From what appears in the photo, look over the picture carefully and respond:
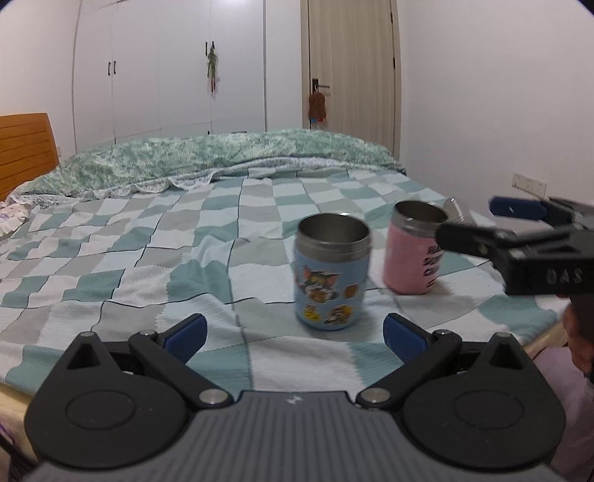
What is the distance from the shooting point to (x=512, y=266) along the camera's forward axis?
9.9 centimetres

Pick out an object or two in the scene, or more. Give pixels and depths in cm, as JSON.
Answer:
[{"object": "blue cartoon cup", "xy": [330, 273], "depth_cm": 26.6}, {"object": "checked bed cover", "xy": [130, 267], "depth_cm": 40.8}, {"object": "pink cup", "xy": [410, 252], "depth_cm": 32.9}]

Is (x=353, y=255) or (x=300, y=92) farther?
(x=300, y=92)

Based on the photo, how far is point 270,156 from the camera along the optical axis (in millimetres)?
1047

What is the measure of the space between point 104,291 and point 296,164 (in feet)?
2.790

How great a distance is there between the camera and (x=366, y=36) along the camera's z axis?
189.7 centimetres

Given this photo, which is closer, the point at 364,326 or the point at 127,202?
the point at 364,326

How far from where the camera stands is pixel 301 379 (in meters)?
0.237

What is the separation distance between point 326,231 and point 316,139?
947 mm

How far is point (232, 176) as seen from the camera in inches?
39.68

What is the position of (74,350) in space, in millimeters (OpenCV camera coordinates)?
(-76, 35, 68)

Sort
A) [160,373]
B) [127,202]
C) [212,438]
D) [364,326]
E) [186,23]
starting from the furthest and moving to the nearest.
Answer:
[186,23] → [127,202] → [364,326] → [160,373] → [212,438]

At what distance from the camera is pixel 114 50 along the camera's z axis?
1.504m

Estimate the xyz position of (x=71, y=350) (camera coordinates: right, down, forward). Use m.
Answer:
(-0.078, 0.035, 0.068)

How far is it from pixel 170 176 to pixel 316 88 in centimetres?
165.2

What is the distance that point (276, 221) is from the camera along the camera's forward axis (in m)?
0.635

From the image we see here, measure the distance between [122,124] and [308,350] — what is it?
242.7 cm

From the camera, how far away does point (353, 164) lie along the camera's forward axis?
1.086 m
